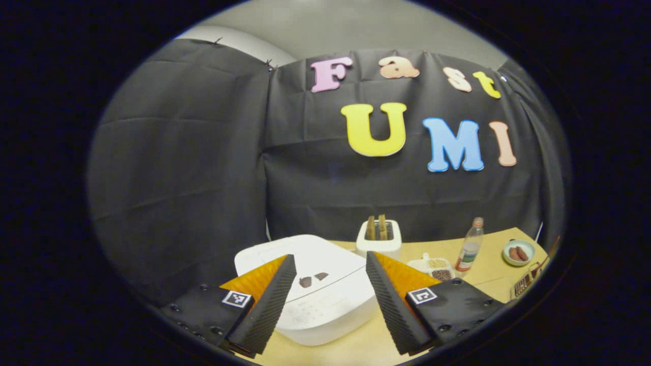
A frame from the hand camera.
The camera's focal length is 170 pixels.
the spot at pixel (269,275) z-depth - 4 inches
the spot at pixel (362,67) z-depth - 29 inches
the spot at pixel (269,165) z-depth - 40 inches
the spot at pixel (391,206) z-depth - 30 inches
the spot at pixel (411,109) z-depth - 27 inches
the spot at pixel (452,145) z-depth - 24 inches
